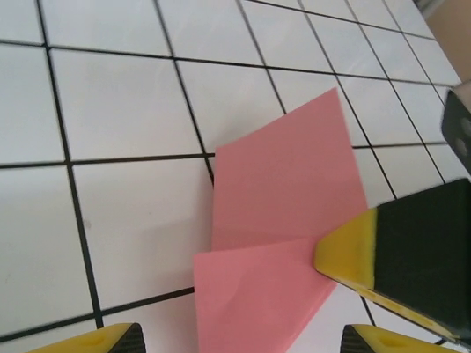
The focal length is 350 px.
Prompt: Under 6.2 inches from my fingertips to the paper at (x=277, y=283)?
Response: yes

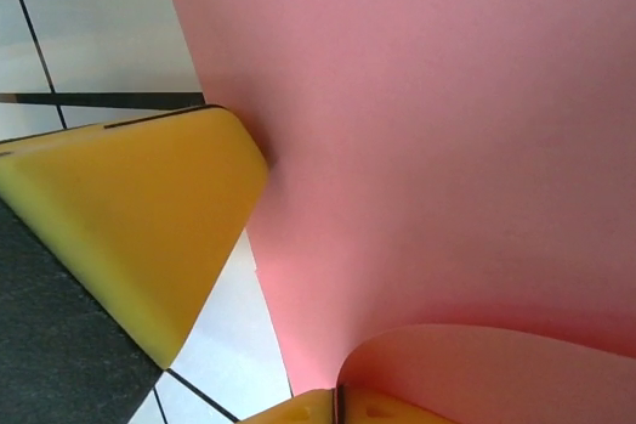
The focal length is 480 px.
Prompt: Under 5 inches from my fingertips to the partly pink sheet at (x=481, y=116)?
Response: yes

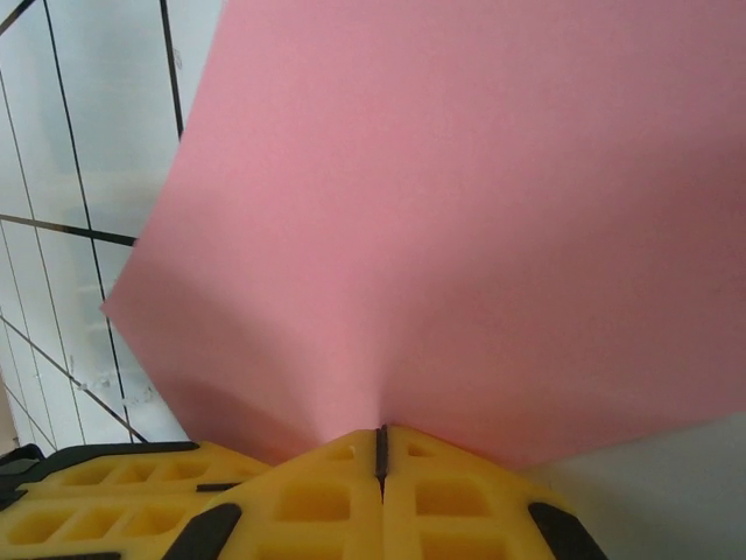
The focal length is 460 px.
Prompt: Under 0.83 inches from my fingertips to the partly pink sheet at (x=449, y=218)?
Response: no

